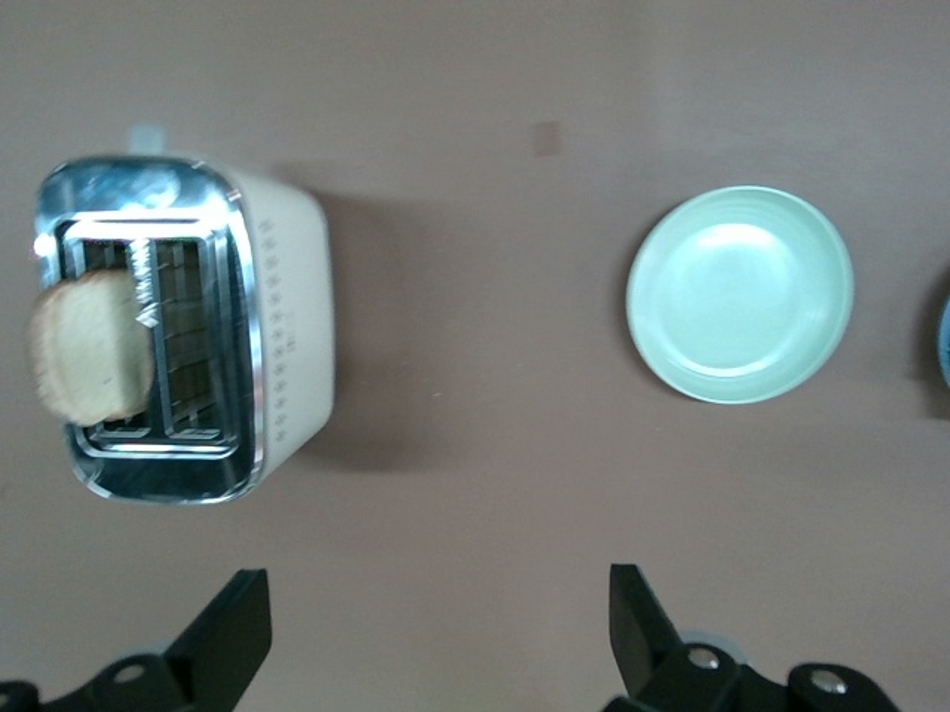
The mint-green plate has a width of 21cm.
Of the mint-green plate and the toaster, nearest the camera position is the toaster.
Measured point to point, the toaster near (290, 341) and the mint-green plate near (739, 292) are 41cm apart.
